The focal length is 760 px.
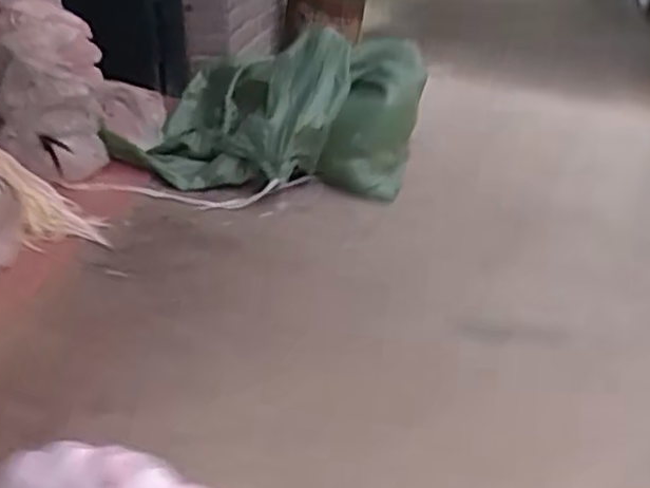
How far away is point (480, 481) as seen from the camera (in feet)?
3.448

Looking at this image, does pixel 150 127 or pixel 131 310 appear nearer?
pixel 131 310

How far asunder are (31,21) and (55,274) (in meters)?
0.624

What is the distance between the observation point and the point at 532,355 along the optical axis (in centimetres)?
145.5

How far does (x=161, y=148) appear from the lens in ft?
6.298

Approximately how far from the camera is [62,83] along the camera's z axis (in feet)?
5.832

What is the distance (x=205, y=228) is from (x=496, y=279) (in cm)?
64.9

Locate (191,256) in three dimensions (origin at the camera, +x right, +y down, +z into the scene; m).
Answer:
(-0.284, 0.026, 1.618)

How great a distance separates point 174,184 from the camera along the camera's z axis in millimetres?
1865

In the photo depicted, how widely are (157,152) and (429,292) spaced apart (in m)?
0.783

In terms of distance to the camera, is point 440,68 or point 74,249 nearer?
point 74,249

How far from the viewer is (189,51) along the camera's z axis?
2568 mm

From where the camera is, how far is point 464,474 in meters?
1.061

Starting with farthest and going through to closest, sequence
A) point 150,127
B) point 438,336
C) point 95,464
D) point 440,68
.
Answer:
1. point 440,68
2. point 150,127
3. point 438,336
4. point 95,464

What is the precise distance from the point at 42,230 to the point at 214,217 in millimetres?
381

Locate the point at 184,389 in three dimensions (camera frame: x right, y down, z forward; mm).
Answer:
(-233, 240, 1257)

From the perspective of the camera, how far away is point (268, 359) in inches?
51.24

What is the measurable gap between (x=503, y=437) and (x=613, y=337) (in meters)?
0.407

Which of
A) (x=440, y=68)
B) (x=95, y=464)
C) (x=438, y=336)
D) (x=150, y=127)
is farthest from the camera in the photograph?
(x=440, y=68)

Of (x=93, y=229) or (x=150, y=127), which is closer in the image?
(x=93, y=229)

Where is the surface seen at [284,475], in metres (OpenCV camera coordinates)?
(-0.057, 0.327, 1.080)

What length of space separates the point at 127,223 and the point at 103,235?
0.260 feet

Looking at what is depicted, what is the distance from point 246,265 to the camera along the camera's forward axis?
5.139ft
